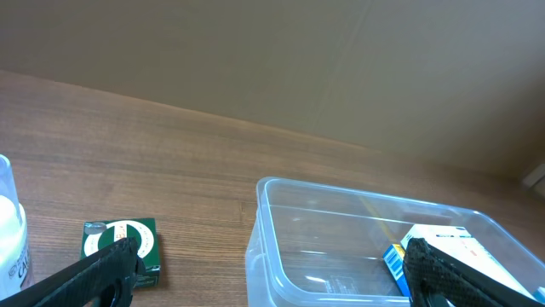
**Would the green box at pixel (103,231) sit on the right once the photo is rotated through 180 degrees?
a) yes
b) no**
a

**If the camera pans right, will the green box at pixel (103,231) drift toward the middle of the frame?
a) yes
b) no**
b

